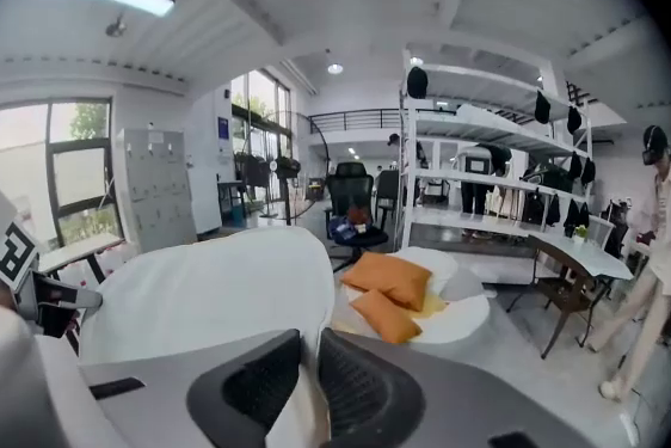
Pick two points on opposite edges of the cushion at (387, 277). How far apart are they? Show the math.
Real span ≈ 53.2 cm
Edge pixels: (354, 264), (426, 292)
Apparent span = √((426 − 354)² + (292 − 264)²) = 77 px
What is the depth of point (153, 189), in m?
1.965
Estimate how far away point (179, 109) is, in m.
2.402
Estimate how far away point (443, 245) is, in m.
1.922
